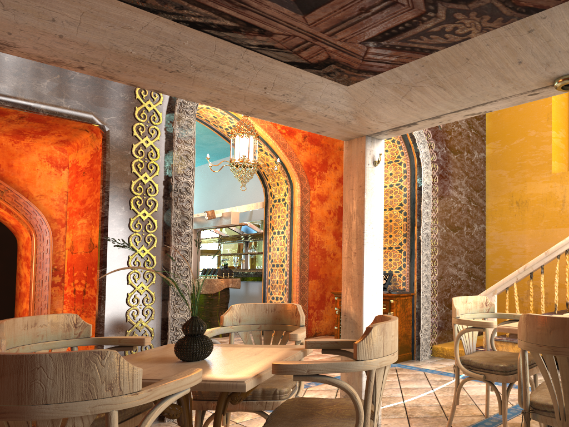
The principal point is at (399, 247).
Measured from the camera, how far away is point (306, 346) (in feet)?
9.38

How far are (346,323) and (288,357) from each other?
3.60 feet

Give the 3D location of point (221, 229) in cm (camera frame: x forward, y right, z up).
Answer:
(1264, -472, 47)

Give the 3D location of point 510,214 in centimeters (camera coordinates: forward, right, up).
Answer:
(864, 203, 59)

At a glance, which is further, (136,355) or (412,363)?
(412,363)

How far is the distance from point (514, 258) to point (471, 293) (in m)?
0.99

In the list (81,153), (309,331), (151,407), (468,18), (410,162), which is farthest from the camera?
(309,331)

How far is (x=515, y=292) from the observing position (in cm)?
679

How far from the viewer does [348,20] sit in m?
2.14

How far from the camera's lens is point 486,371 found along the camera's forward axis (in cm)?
384

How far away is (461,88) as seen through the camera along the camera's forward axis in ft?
9.01

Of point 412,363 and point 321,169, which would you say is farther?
point 321,169

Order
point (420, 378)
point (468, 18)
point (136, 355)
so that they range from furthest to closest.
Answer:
point (420, 378) → point (136, 355) → point (468, 18)

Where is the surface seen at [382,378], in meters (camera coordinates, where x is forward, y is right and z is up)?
(2.42, -0.07, -0.67)

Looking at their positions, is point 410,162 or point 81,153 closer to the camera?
point 81,153

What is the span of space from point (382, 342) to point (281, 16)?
158cm

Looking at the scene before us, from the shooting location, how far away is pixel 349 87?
2926 mm

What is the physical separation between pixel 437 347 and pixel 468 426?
10.8 feet

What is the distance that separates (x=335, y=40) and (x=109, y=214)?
9.97ft

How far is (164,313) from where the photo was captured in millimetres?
4567

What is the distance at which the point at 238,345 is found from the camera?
307 centimetres

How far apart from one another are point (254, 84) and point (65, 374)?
1771 mm

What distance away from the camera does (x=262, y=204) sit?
34.2 ft
